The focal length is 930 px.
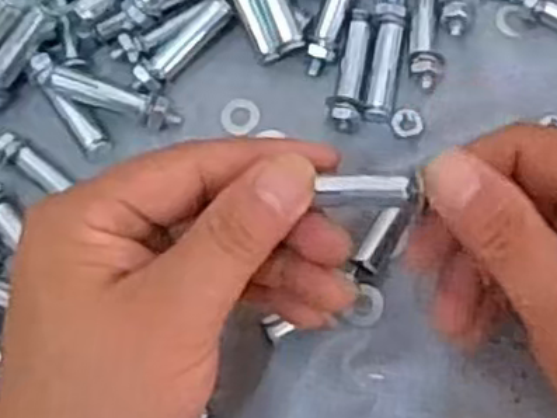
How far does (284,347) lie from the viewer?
0.363 m

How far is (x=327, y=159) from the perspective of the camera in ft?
0.992

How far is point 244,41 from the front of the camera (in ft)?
1.327

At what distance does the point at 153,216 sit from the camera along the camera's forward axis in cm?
28.9

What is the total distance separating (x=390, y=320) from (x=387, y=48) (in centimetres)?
11.3

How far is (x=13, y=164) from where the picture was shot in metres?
0.397

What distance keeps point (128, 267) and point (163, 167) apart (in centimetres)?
3.1

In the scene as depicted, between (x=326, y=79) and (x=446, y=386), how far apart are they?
13.6cm

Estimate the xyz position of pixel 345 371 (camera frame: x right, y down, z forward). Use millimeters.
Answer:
(26, 60, 359)

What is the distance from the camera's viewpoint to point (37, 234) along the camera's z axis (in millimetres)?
287

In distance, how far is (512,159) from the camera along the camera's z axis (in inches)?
11.79

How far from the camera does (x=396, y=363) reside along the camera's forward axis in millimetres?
359

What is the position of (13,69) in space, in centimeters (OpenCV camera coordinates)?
(-11.0, -5.9, 40.1)

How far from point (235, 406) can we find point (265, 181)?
0.371 feet

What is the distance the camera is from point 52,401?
0.275 meters

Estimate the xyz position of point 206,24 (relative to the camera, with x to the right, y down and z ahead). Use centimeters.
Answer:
(-3.1, -7.9, 40.1)
